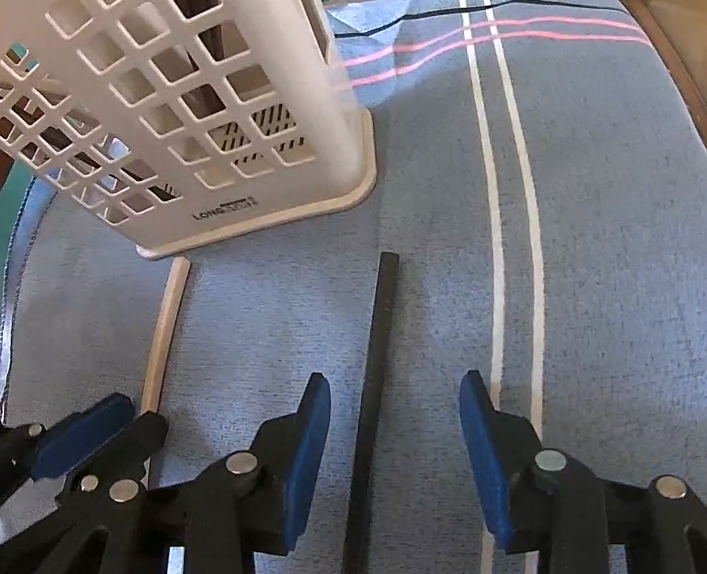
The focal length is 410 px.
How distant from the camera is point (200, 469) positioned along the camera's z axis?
5.86 inches

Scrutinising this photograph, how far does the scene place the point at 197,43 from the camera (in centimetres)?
9.9

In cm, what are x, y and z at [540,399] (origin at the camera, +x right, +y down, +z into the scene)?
(5.9, 3.7, 11.9)

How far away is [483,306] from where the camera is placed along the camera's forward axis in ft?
0.45

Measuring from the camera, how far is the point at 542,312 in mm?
128

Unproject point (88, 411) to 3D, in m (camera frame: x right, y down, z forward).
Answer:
(-0.116, 0.053, 0.145)

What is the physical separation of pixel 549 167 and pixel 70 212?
293 millimetres

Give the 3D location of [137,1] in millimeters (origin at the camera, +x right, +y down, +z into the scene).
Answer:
(-62, -77, 82)

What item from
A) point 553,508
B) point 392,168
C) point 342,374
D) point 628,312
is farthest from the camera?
point 392,168

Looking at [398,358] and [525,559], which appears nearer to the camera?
[525,559]

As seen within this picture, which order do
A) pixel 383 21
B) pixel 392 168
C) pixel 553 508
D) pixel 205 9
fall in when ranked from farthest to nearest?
1. pixel 383 21
2. pixel 392 168
3. pixel 205 9
4. pixel 553 508

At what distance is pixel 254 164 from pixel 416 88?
92 millimetres

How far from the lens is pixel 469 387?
0.11 metres

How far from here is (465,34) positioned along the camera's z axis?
0.18 meters

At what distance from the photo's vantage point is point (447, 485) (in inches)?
4.67

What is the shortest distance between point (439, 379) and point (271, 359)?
6.6 centimetres

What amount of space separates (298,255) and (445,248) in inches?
2.45

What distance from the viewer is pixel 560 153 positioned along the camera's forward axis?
14.2 centimetres

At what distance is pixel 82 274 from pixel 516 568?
10.44 inches

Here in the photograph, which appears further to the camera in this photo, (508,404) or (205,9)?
(508,404)

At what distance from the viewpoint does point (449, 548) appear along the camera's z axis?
0.11 metres

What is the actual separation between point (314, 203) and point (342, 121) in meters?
0.04

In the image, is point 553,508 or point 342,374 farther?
point 342,374
